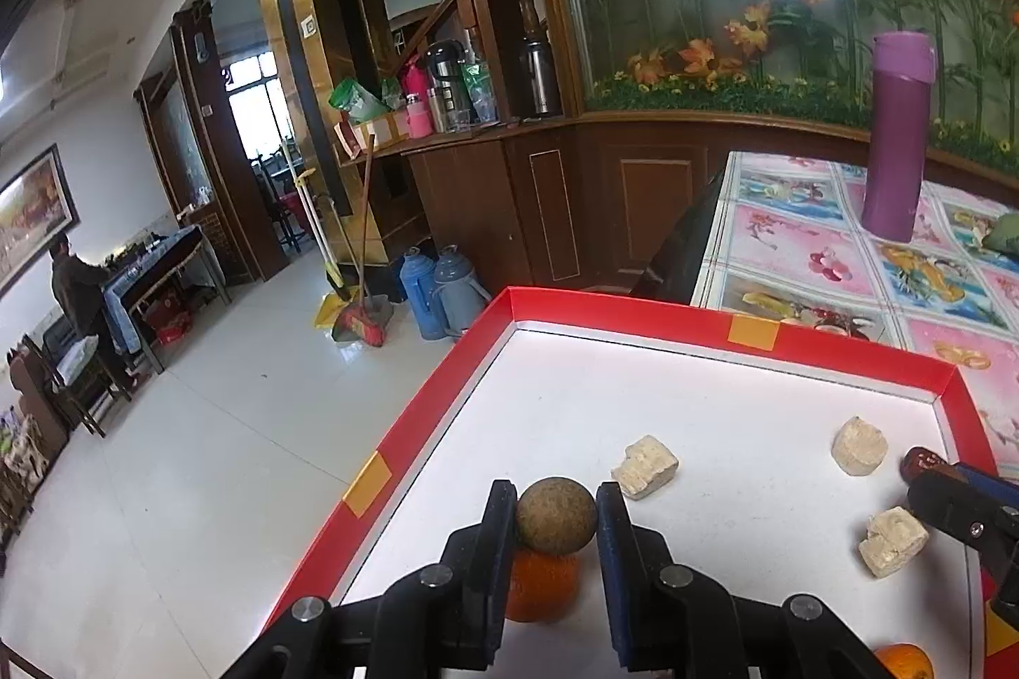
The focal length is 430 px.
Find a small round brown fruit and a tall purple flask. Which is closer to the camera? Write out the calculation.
Small round brown fruit: at (554, 516), depth ≈ 10.8 cm
Tall purple flask: at (897, 218), depth ≈ 31.0 cm
Comparison: 10.8 < 31.0
Answer: small round brown fruit
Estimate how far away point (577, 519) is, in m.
0.11
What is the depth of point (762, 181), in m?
0.44
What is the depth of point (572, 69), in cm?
110.3
